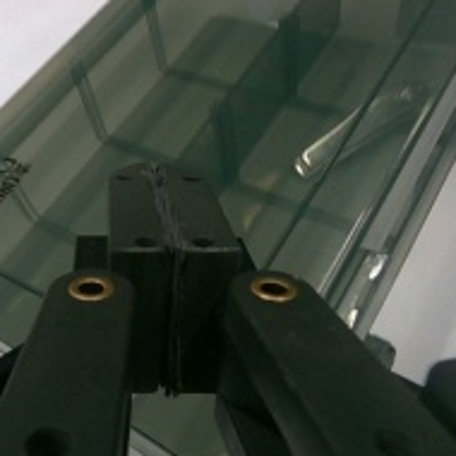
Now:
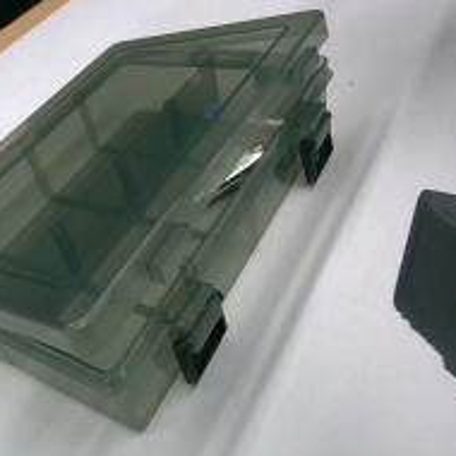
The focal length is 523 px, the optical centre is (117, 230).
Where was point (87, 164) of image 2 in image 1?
[151, 92]
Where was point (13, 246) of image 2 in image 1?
[57, 207]
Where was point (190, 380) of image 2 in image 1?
out of view
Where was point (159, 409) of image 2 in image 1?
out of view
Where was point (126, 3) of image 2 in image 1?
out of view
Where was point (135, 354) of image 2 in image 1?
out of view
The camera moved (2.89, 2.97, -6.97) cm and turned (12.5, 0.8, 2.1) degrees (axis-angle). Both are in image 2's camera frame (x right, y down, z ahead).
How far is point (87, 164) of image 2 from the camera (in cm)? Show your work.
Same point in image 1: (151, 92)
Lens distortion: small
With the camera's turn undone = (151, 92) rotated by (-12.5, -0.8, -2.1) degrees = (140, 208)
Shift in x = 140 − 87 = 53 px
Pixels from centre = 140 − 117 = 23 px
Depth = (focal length × move right − pixels from centre × move ahead) / shift = (523 × 2.89 − 23 × (-6.97)) / 53 = (1511.47 − (-160.31)) / 53 = 1671.78 / 53 = 31.5 cm
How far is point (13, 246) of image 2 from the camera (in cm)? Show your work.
Same point in image 1: (57, 207)
Lens distortion: small
With the camera's turn undone = (57, 207) rotated by (-12.5, -0.8, -2.1) degrees = (50, 324)
Shift in y = 324 − 246 = 78 px
Pixels from centre = 324 − 230 = 94 px
Depth = (focal length × move down − pixels from centre × move ahead) / shift = (523 × 2.97 − 94 × (-6.97)) / 78 = (1553.31 − (-655.18)) / 78 = 2208.49 / 78 = 28.3 cm
